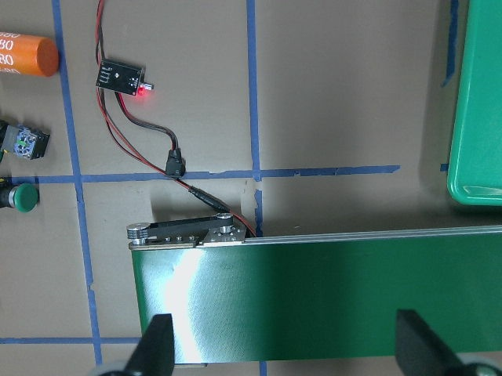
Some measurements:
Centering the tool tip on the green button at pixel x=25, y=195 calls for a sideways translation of 31.0 cm to the left.
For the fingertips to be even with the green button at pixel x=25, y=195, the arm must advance 31.1 cm.
